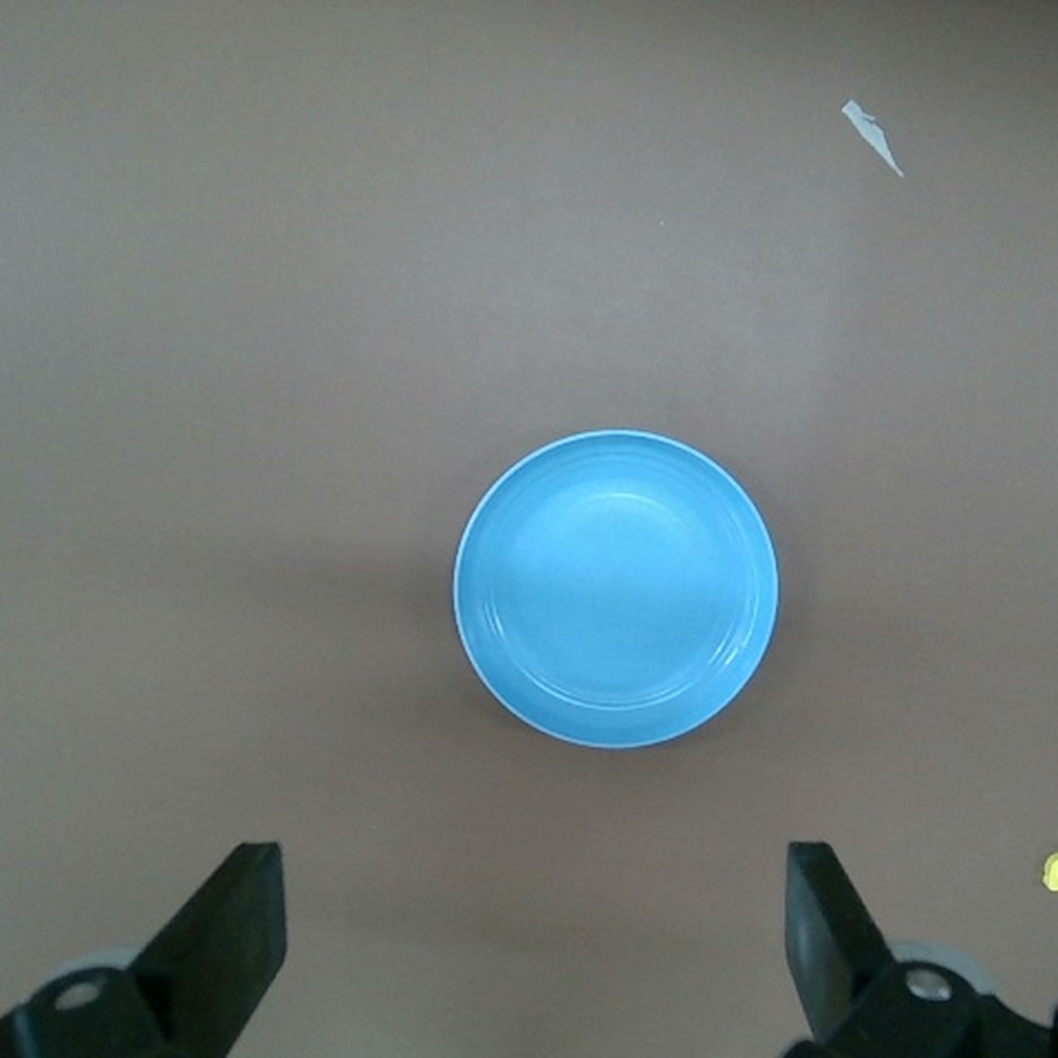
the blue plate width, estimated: 0.20 m.
